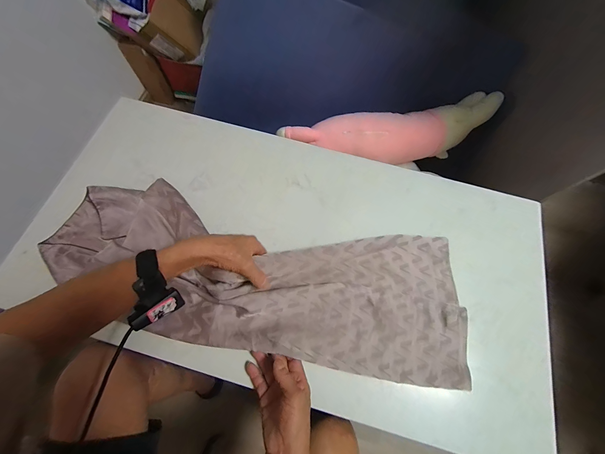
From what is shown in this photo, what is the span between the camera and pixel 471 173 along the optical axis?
2.513 feet

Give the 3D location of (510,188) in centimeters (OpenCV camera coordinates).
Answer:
(51.6, -9.6, 64.6)

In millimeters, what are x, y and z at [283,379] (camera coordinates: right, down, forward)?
(-28, 217, 369)

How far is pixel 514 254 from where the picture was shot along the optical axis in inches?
19.92

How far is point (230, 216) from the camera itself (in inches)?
20.70

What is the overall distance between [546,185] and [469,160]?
24.7cm

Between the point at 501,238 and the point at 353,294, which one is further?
the point at 501,238

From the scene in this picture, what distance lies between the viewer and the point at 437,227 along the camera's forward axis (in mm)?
540

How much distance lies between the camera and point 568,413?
867 mm

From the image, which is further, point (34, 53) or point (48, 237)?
point (48, 237)

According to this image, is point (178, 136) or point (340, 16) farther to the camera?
point (178, 136)

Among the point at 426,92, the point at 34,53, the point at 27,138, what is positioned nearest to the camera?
the point at 34,53

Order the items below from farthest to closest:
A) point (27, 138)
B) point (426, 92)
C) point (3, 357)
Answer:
1. point (426, 92)
2. point (27, 138)
3. point (3, 357)

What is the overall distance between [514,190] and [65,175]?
1017 mm

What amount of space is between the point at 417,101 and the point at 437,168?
0.27 meters

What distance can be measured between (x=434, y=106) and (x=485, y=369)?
65.3 centimetres

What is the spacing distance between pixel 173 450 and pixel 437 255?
729 millimetres

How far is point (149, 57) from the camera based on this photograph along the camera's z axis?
3.121ft

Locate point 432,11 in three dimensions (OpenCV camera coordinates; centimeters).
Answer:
(27.1, -44.7, 53.9)

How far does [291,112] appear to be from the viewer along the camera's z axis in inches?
27.29

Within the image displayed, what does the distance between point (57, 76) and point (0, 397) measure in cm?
46.7

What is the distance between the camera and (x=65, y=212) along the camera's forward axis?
511 mm

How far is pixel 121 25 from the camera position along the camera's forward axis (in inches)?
31.93
